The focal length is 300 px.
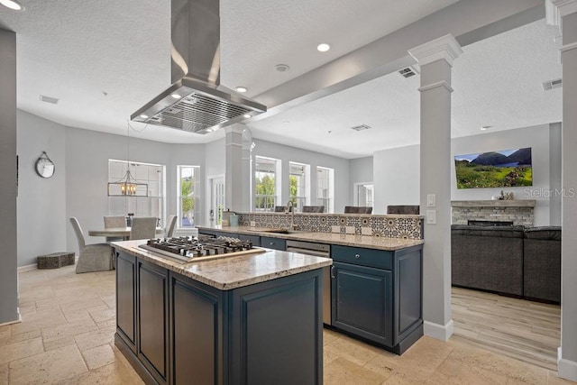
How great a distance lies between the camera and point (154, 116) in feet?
6.98

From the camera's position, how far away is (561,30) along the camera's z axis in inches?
83.9

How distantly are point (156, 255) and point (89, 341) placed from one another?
1.56 meters

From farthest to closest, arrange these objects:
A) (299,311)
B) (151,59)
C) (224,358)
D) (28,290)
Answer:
(28,290) > (151,59) > (299,311) > (224,358)

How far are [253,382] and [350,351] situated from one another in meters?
1.36

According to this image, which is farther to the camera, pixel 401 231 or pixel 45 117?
pixel 45 117

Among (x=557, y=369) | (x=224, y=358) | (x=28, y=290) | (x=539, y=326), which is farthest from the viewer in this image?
(x=28, y=290)

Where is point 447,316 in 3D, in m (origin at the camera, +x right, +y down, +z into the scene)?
(1.43, 1.12, 2.71)

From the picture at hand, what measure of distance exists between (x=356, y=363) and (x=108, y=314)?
2728mm

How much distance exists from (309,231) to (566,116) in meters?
2.56

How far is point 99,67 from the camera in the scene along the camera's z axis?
3.63 metres

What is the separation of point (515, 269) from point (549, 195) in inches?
148

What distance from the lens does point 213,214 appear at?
7.82 metres

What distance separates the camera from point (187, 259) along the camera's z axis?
5.45 ft

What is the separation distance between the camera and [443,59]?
8.71 feet

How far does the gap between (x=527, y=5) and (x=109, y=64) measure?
13.4 ft

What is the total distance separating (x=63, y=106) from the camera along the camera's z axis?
5051mm

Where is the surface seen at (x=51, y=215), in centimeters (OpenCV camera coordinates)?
(-462, 44, 589)

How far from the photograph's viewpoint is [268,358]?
1.45m

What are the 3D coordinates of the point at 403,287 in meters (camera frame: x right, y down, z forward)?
(0.94, 0.77, 2.46)

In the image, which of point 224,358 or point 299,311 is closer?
point 224,358

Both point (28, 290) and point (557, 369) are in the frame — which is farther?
point (28, 290)

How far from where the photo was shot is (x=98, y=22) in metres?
2.78
